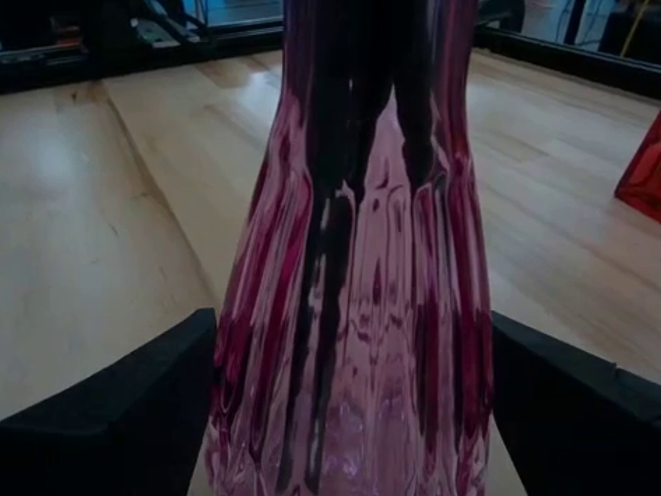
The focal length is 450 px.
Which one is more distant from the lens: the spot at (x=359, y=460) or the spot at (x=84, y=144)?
The more distant is the spot at (x=84, y=144).

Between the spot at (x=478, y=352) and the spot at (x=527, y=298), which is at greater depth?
I think the spot at (x=527, y=298).

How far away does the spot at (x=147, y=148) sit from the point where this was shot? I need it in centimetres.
The spot at (x=147, y=148) sits about 30 centimetres away.

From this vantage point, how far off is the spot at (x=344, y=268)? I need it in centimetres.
It's 8 centimetres away.

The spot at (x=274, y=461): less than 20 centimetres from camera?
Yes

